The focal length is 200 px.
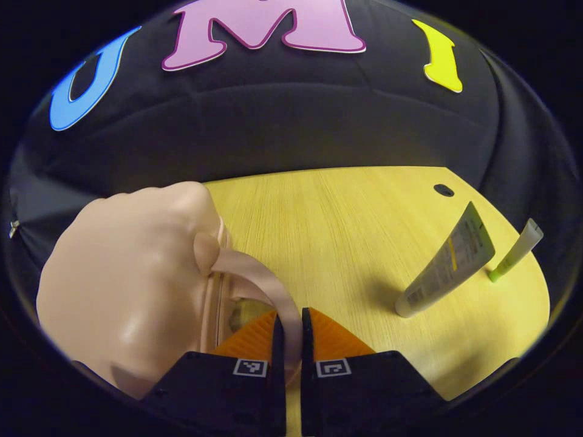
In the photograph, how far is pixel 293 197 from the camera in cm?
35.3

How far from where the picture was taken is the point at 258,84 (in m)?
0.27

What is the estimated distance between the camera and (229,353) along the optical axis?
73 mm

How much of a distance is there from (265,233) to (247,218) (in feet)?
0.17

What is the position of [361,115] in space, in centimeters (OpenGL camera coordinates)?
(14.5, 24.6, -33.2)

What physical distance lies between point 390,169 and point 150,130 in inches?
22.11

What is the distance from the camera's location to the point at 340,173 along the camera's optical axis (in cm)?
42.5

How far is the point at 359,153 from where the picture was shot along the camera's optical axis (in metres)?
0.41

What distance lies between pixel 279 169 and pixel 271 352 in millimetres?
418

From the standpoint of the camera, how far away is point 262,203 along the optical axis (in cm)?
34.3

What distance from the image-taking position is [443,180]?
1.239 ft

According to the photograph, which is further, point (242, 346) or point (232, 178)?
point (232, 178)

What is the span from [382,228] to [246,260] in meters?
0.22

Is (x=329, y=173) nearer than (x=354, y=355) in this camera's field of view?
No

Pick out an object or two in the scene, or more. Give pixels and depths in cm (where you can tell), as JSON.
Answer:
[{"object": "pink suitcase", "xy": [130, 279]}, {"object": "desk", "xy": [330, 230], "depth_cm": 27.8}]

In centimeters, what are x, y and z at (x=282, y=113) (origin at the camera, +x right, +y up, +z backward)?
(-1.8, 23.2, -32.7)

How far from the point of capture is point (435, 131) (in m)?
0.34

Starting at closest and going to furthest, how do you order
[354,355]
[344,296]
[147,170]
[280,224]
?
[354,355]
[344,296]
[280,224]
[147,170]
